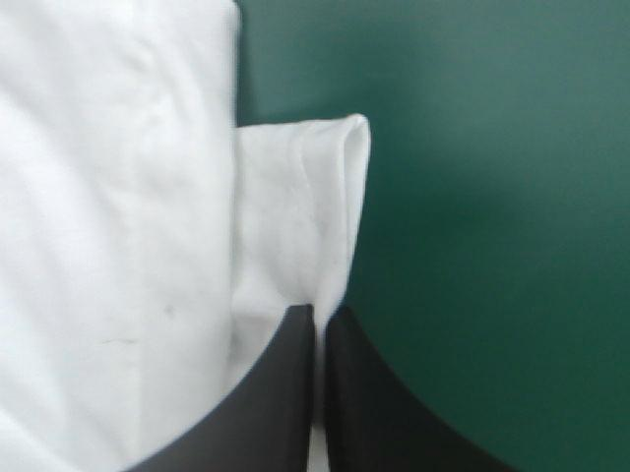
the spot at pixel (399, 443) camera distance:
2.6 in
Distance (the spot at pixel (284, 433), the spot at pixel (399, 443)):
0.6 in
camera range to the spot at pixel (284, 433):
2.7 in
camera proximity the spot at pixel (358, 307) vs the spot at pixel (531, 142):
the spot at pixel (531, 142)
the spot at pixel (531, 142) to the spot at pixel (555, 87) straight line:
0.6 in
